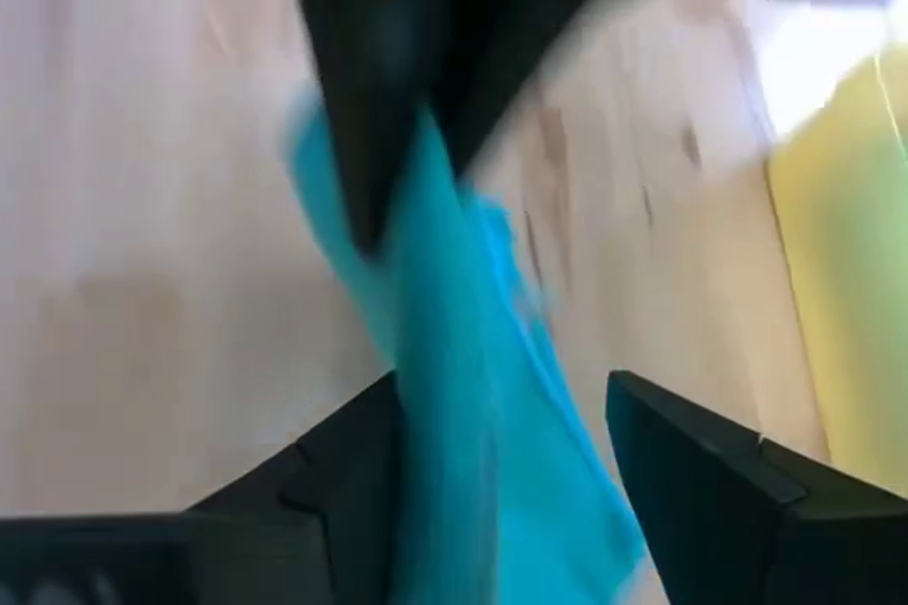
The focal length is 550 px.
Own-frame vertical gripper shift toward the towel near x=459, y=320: Up
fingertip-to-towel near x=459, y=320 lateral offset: Left: 0.013 m
